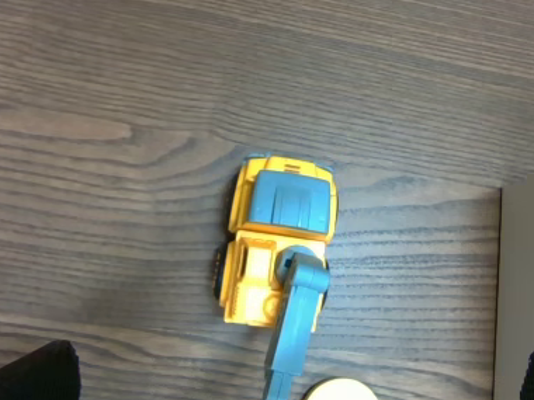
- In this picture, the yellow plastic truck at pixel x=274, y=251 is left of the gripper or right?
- Left
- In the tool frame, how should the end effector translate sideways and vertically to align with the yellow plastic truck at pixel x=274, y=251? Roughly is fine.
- Left 1 centimeter, down 5 centimeters
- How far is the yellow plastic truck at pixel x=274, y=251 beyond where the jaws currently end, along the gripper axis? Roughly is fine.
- 12 centimeters
